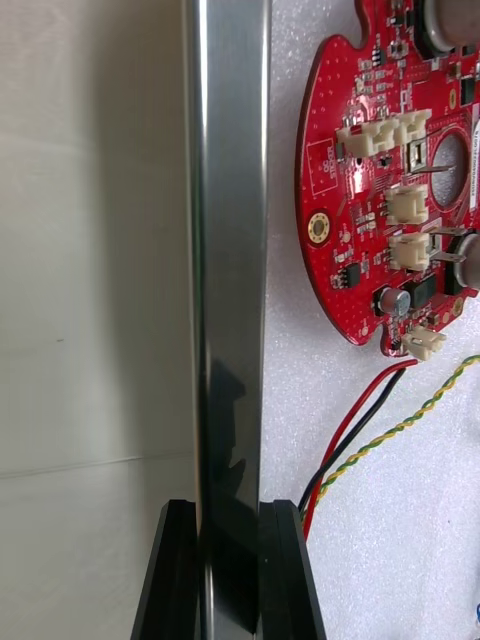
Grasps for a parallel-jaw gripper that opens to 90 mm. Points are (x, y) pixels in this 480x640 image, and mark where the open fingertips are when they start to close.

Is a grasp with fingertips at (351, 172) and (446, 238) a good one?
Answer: No

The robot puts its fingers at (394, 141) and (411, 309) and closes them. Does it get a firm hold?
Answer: No

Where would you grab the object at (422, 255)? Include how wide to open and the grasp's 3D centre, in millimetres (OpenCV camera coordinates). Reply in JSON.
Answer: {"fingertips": [[372, 239], [433, 223]], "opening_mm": 28, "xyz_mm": [59, -30, 134]}

